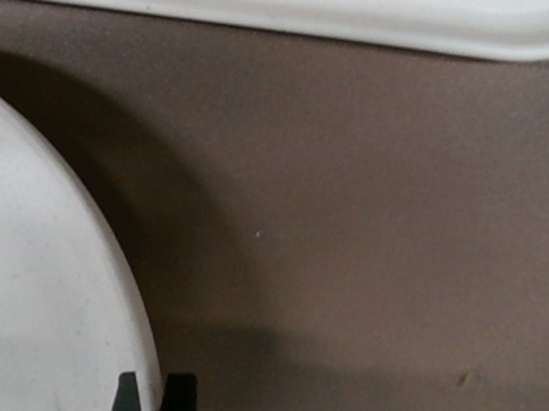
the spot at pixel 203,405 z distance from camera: 179 mm
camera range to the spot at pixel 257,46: 150 mm
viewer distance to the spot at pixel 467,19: 138 mm
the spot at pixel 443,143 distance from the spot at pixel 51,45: 104 mm
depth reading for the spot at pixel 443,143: 150 mm
